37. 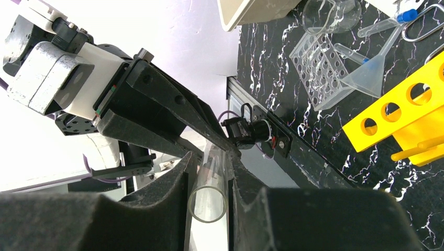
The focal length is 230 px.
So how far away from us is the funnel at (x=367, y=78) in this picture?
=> 32.3 centimetres
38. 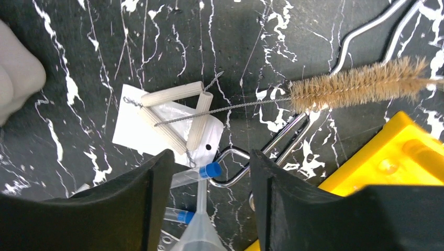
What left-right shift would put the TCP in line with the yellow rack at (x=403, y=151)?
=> right by 15.0 centimetres
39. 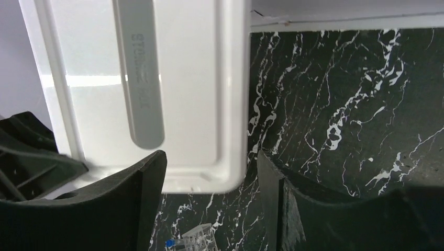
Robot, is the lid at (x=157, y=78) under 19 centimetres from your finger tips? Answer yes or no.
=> yes
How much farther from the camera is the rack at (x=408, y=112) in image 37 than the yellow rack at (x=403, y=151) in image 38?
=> 4.9 centimetres
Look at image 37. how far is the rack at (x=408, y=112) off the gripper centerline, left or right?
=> right by 19.6 centimetres
